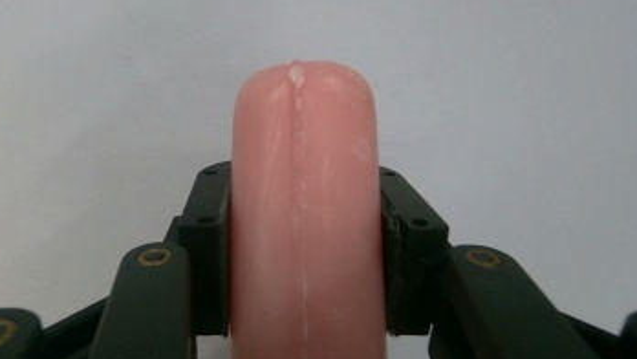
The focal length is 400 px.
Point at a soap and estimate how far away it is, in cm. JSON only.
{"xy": [306, 282], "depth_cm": 7.3}
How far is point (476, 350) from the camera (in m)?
0.061
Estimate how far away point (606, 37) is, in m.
0.171
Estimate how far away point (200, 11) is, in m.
0.164
